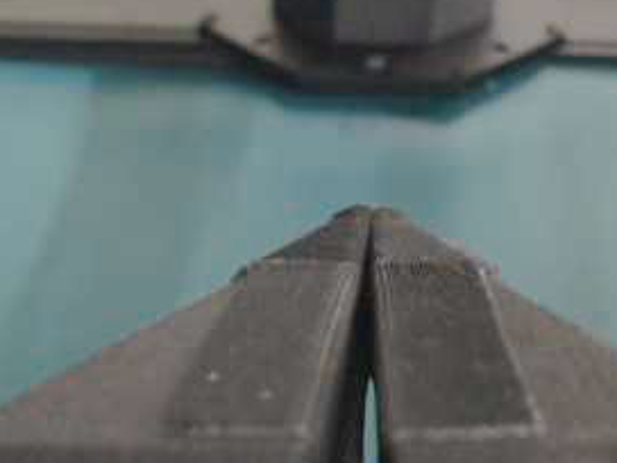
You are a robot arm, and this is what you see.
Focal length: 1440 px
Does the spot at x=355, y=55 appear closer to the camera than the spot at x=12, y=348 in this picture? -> nope
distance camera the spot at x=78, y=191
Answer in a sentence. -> The scene depth at the spot at x=78, y=191 is 686 millimeters.
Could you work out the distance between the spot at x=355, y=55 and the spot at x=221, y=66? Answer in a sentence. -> The direct distance between the spot at x=355, y=55 and the spot at x=221, y=66 works out to 75 millimeters.
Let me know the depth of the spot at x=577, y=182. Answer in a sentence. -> The distance from the camera to the spot at x=577, y=182 is 679 millimeters.
